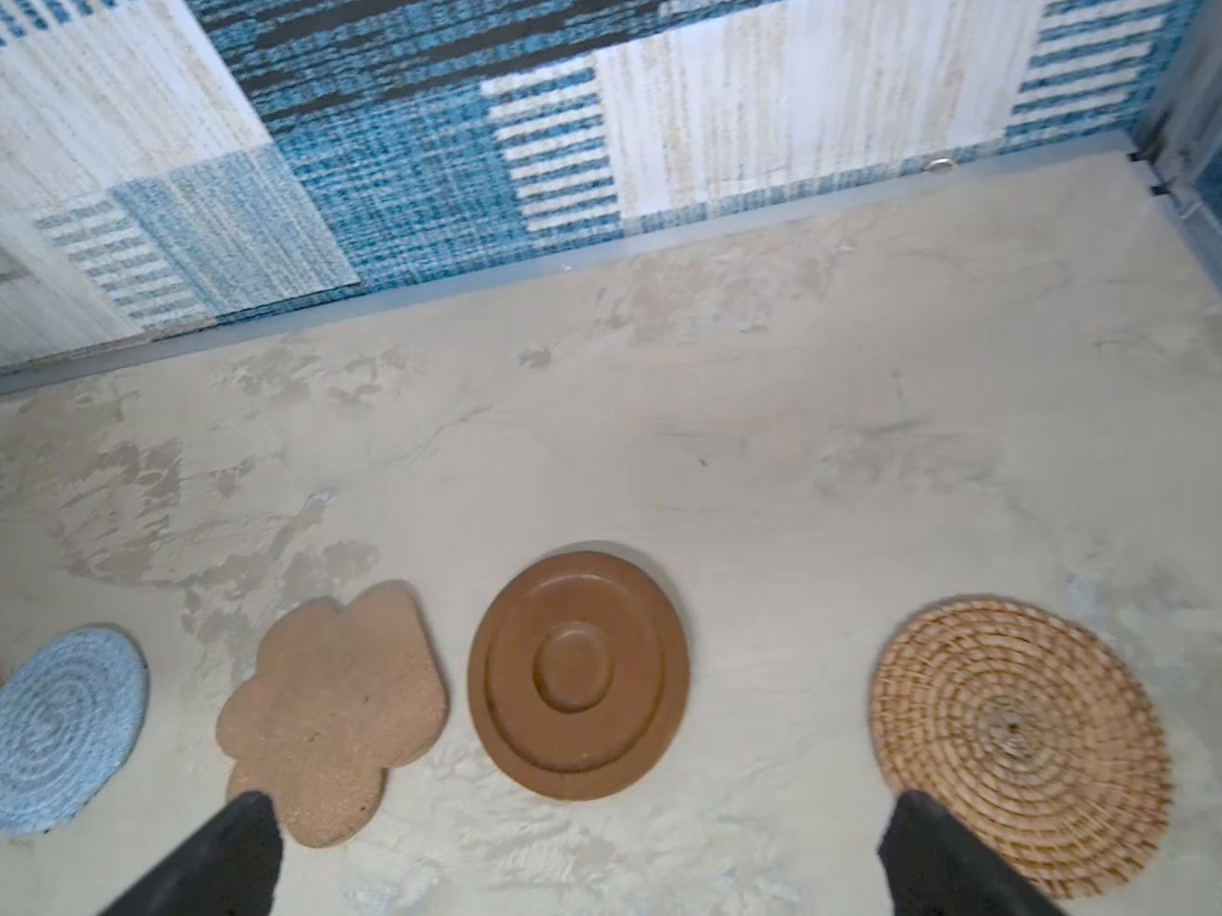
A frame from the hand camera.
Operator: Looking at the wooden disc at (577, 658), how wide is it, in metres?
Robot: ~0.107 m
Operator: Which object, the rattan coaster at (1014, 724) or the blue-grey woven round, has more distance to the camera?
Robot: the blue-grey woven round
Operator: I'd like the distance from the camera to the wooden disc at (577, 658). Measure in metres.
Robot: ~0.307 m
